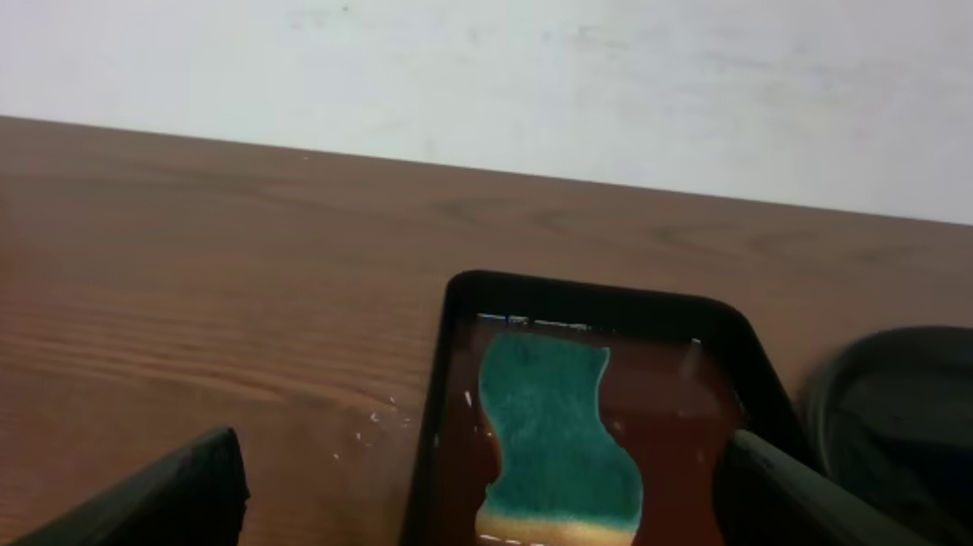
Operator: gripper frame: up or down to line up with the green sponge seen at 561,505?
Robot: down
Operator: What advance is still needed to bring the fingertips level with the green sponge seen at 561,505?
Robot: 0.103 meters
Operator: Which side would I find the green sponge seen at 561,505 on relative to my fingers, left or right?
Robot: right
